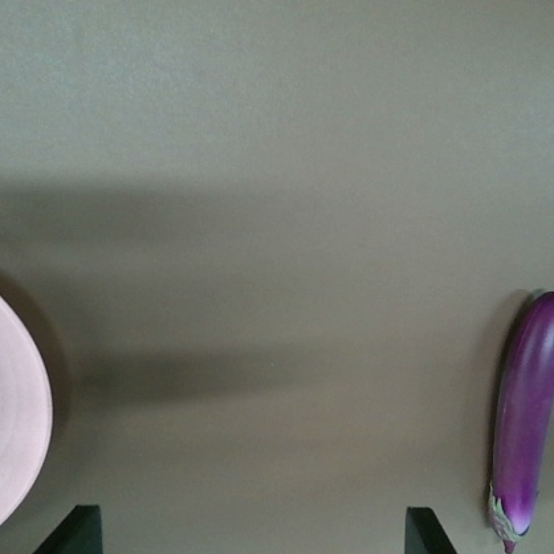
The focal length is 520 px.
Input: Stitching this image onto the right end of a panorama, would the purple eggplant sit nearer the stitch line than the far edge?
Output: no
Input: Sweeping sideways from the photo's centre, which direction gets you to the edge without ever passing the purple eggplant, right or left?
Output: left
